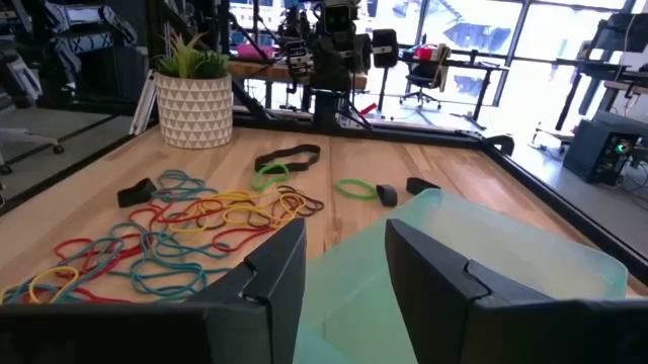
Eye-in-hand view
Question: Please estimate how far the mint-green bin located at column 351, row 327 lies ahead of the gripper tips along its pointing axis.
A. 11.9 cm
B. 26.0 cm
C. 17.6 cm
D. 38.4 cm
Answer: A. 11.9 cm

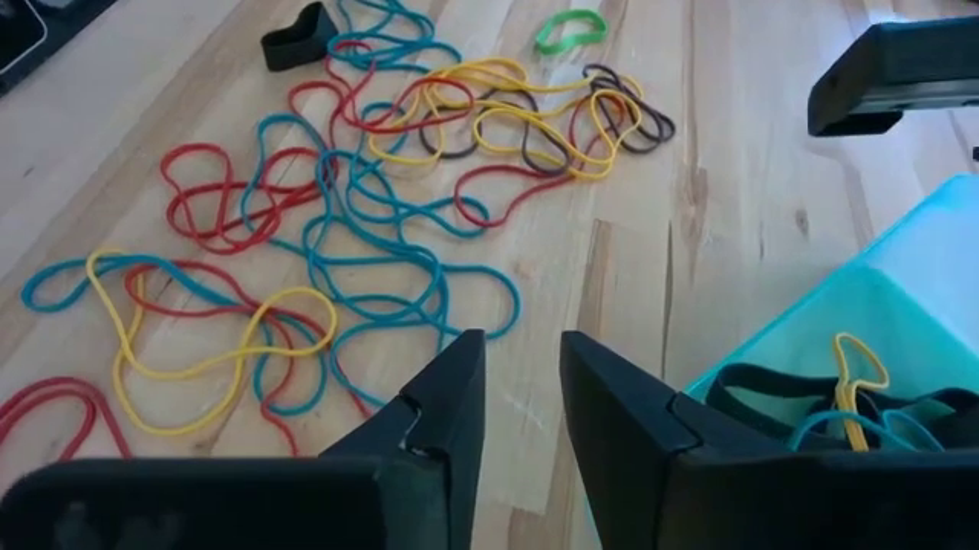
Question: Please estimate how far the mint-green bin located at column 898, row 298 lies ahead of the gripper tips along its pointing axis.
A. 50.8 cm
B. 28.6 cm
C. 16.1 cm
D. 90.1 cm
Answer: C. 16.1 cm

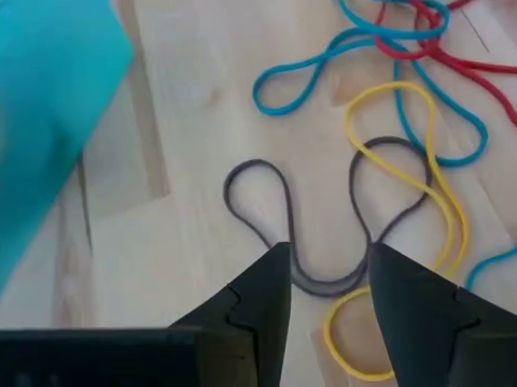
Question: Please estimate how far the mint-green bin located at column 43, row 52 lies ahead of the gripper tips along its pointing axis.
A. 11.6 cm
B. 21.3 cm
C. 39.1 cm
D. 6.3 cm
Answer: D. 6.3 cm

